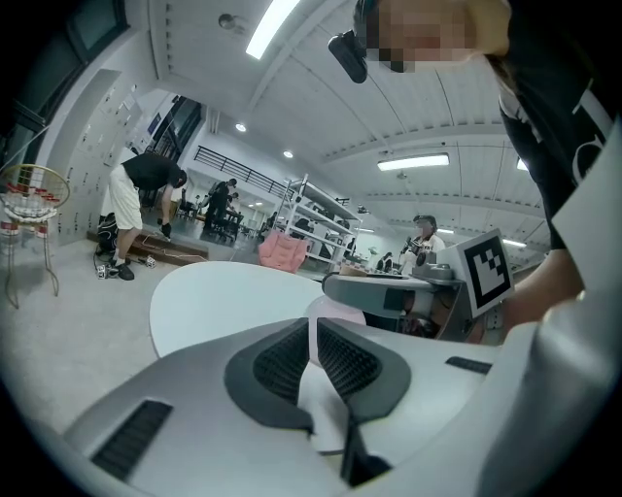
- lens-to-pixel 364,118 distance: 1.7 m
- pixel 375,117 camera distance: 1.6 m
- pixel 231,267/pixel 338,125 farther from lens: Pixel 338,125
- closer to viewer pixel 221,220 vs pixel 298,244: Pixel 298,244
